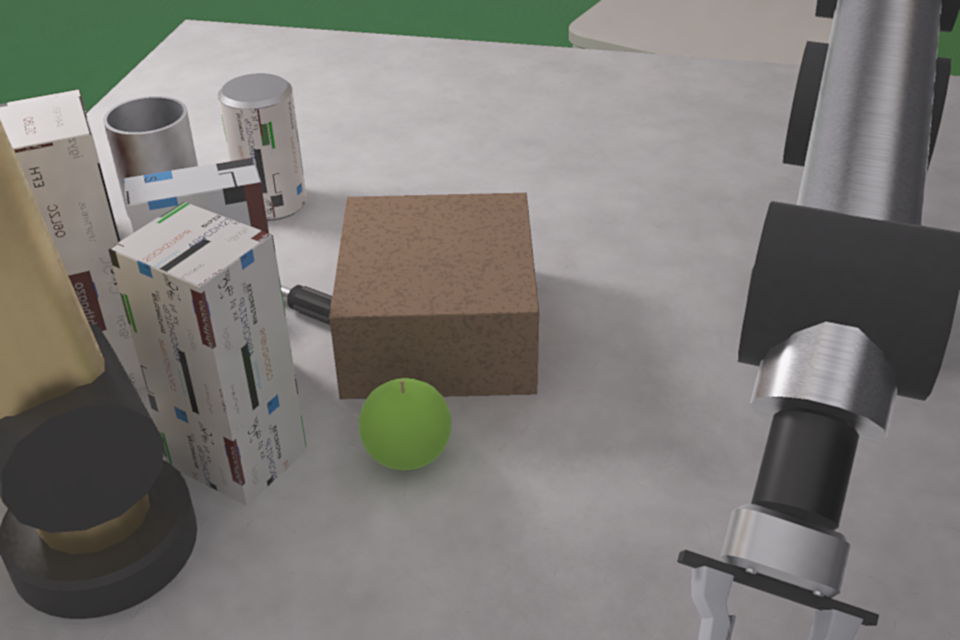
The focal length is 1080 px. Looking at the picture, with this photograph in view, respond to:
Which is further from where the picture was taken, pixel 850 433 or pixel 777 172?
pixel 777 172

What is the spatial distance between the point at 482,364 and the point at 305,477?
0.498 feet

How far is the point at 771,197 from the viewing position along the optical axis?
1.036 meters

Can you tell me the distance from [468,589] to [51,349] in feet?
0.942

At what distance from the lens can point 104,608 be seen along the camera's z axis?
65.7cm

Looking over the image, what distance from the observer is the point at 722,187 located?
3.450ft

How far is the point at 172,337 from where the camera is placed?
66.7 cm

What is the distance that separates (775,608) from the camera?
0.663 metres

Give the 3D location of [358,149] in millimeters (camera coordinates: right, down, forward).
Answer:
(-126, -176, 1121)

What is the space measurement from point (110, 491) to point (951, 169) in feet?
2.790

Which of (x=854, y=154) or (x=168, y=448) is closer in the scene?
(x=854, y=154)

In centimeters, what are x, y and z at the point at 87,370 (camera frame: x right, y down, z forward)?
(-21.7, 2.8, 59.9)

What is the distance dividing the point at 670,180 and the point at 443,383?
0.380 m

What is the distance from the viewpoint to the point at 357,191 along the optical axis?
41.57 inches

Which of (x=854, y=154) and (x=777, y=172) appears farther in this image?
(x=777, y=172)

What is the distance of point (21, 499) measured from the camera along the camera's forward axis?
23.32 inches

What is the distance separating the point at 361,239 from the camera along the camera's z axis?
0.847m
